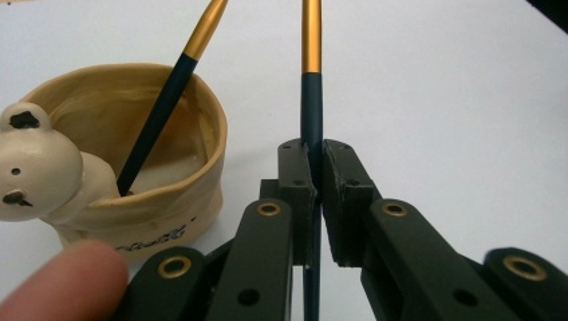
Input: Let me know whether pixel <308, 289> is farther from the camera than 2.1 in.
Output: Yes
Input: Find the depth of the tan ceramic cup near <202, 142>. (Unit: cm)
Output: Roughly 14.9 cm from the viewpoint.
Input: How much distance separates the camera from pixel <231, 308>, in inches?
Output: Somewhere near 1.8 in.
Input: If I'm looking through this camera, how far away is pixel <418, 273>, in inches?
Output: I'd estimate 2.1 in.
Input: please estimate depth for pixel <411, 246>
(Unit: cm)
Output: Pixel <411, 246> sits about 6.0 cm away.
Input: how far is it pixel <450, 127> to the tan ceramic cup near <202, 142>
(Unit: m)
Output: Just about 0.219 m.
